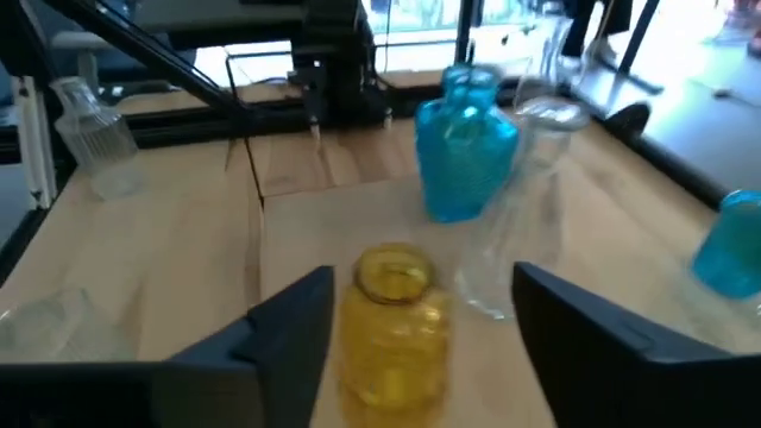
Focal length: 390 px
Prompt: The yellow vase at pixel x=398, y=315 sideways from the fingers: how far in inches? Answer in a sentence.
Response: The off-center distance of the yellow vase at pixel x=398, y=315 from the gripper centerline is 0.2 inches to the left.

Prompt: depth of the yellow vase at pixel x=398, y=315
(Unit: inches) Answer in a sentence.
Response: Measured from the camera, the yellow vase at pixel x=398, y=315 is 6.3 inches away.

Prompt: in my own camera frame should I move up or down so I'm pointing straight at the yellow vase at pixel x=398, y=315
Answer in a sentence.
Response: Pointing the TCP at the yellow vase at pixel x=398, y=315 means moving it in the image down.

